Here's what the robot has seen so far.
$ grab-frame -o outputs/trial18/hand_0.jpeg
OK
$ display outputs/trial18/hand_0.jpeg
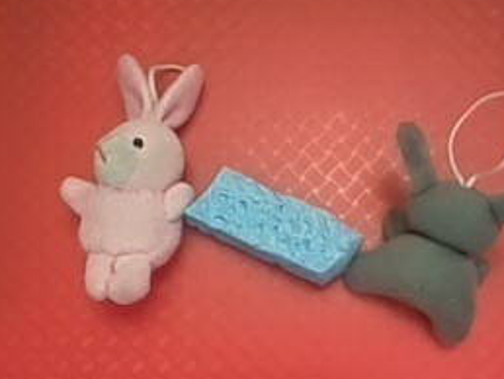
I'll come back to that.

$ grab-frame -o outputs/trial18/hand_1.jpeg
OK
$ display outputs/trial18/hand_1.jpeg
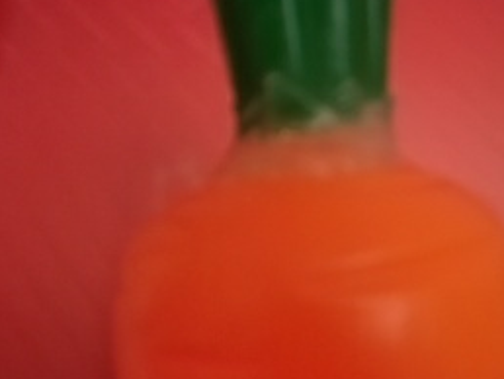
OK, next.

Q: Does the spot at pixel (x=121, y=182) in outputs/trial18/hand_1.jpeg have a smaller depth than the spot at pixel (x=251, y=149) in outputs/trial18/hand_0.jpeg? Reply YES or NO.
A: YES.
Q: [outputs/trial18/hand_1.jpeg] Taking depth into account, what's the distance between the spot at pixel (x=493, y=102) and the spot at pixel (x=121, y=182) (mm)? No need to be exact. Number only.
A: 95
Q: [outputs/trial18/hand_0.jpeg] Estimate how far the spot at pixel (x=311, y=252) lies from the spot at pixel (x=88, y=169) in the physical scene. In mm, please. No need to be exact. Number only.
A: 117
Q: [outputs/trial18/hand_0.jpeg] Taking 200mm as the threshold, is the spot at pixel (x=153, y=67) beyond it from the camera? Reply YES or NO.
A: YES.
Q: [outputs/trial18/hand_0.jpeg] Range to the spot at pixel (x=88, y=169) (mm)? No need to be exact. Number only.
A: 329
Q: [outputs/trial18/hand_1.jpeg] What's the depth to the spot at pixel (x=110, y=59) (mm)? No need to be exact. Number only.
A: 168
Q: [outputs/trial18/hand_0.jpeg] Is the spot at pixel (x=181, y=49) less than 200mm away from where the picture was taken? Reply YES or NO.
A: NO.
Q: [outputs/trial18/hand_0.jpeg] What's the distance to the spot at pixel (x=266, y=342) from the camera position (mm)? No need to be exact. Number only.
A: 300
